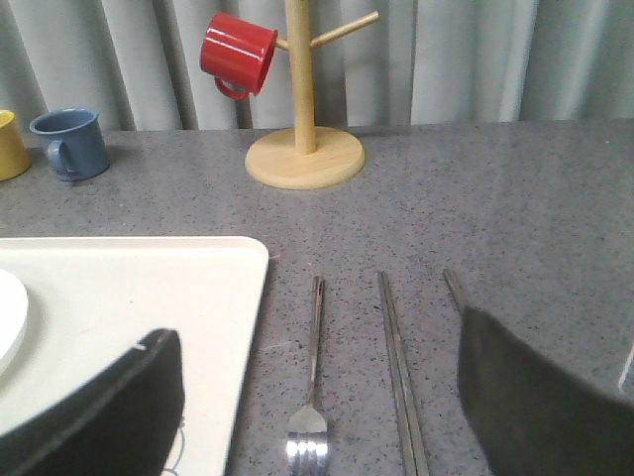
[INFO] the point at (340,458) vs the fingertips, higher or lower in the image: lower
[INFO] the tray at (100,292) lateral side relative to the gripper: left
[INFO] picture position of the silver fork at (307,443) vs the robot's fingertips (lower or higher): lower
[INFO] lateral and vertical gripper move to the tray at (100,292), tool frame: 18.9 centimeters to the left, 13.0 centimeters down
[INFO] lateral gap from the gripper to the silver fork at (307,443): 0.8 centimeters to the left
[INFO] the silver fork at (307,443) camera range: 30.1 centimeters
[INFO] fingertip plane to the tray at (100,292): 27.7 centimeters
